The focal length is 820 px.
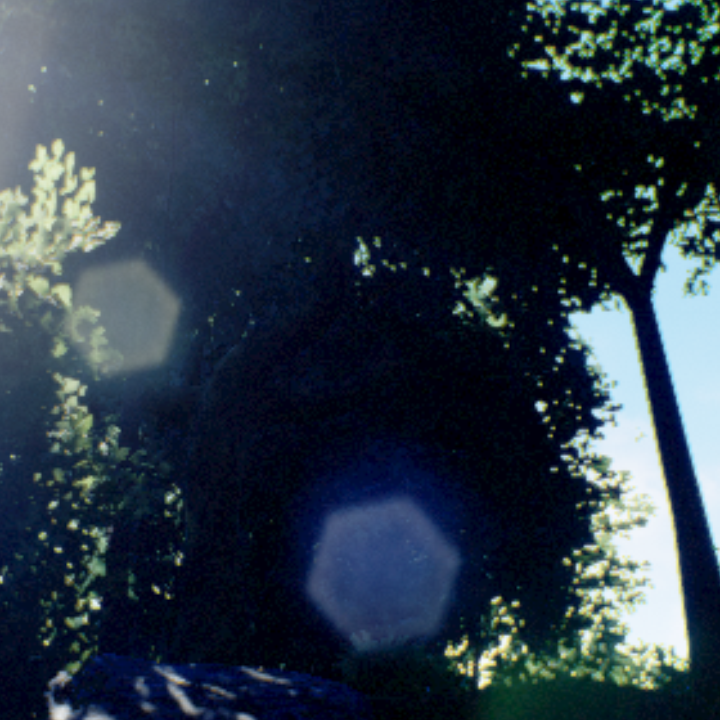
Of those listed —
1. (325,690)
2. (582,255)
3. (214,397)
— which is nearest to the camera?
(325,690)

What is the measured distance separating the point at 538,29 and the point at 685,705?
15.2m

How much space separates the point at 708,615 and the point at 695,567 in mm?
816

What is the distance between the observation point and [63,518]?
418 centimetres

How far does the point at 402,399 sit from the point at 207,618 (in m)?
15.1

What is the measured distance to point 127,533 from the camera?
20208 mm

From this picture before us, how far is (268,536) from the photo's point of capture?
36065mm

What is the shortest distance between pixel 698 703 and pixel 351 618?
27.3 metres

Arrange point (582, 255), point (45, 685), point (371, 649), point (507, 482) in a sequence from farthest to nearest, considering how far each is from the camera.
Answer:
point (507, 482) > point (582, 255) > point (371, 649) > point (45, 685)

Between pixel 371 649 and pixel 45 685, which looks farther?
pixel 371 649

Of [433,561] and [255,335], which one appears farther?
[433,561]

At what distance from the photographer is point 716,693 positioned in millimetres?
11006

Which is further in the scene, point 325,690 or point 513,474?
point 513,474

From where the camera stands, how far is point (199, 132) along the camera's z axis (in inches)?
897

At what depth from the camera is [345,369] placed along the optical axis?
107 feet

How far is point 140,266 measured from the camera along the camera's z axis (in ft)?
82.0

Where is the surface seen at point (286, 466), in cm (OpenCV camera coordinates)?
(-297, 421, 3161)

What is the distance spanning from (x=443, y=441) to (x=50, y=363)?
31.2 meters

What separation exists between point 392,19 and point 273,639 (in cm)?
2567

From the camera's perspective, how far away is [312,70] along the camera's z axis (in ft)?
72.0

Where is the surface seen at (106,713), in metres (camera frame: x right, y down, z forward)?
(-2.67, 3.74, 8.11)

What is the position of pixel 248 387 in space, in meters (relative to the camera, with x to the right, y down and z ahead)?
(-3.79, 0.95, 26.83)

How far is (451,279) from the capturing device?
2678 centimetres
